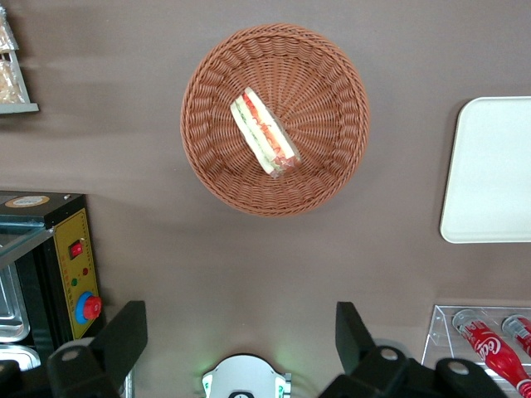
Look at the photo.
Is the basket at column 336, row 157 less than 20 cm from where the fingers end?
no

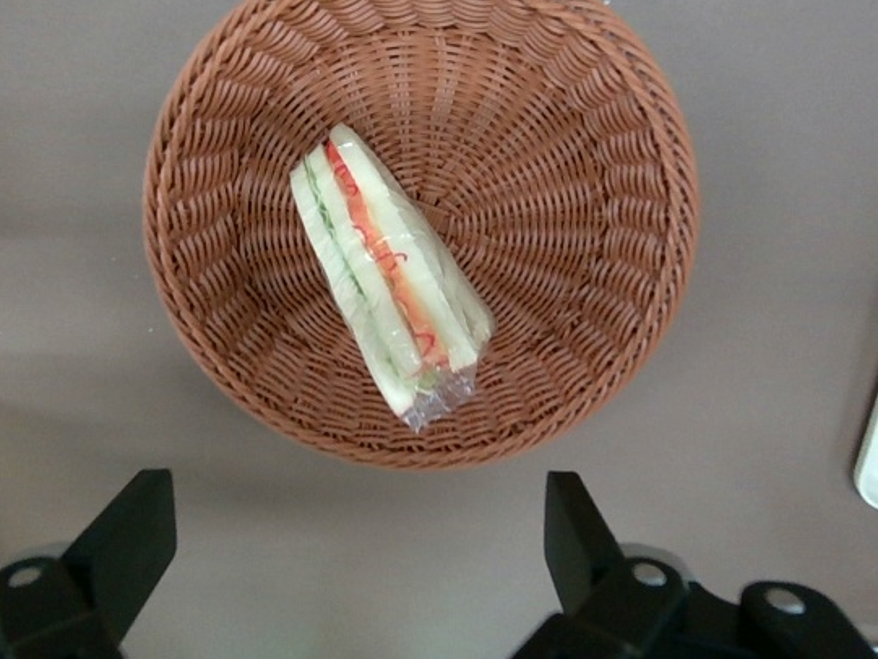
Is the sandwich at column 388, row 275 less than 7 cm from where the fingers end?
no

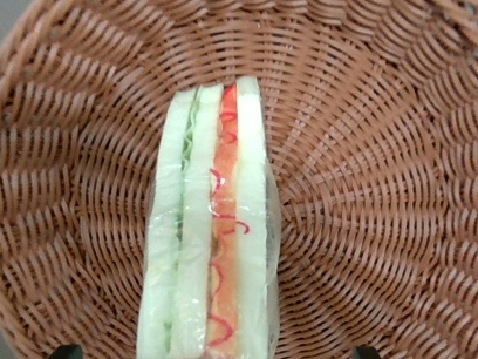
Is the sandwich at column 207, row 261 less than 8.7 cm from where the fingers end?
yes

